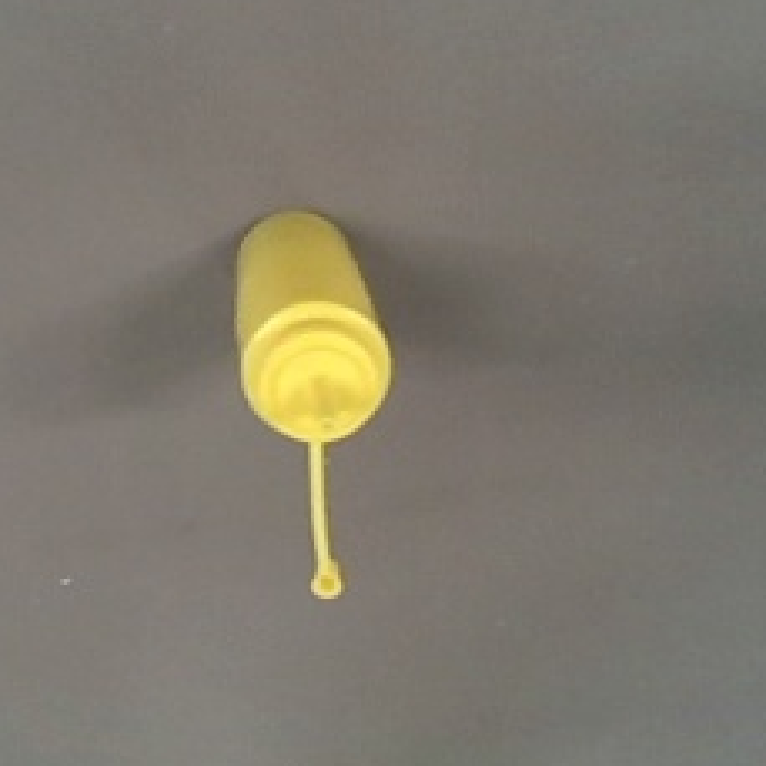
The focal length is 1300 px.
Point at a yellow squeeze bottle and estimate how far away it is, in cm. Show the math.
Position in the image: (316, 366)
Edges: (261, 421), (391, 376)
Span in pixels = √((391 − 261)² + (421 − 376)²) = 138 px
True span ≈ 4.4 cm
Depth = focal length × true span / span in pixels = 1300 × 4.4 / 138 = 41.4 cm
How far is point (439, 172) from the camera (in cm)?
53.2
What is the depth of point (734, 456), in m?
0.58
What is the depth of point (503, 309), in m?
0.55
